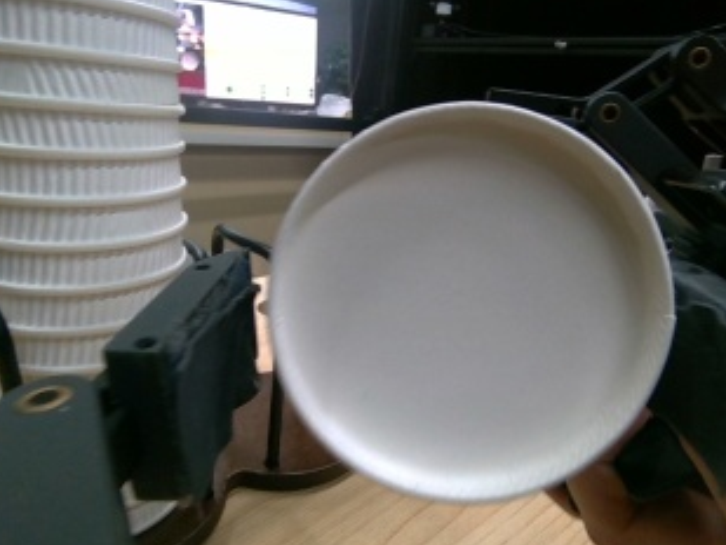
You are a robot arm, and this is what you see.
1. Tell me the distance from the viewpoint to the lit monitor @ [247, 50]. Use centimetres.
Roughly 198.5 centimetres from the viewpoint.
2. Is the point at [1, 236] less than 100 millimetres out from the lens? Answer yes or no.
No.
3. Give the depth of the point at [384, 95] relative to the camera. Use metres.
That's 1.562 metres.
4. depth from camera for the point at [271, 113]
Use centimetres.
170.6 centimetres from the camera.
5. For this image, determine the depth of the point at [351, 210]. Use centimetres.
9.8 centimetres or so.
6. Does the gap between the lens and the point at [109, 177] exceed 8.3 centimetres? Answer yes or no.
Yes.
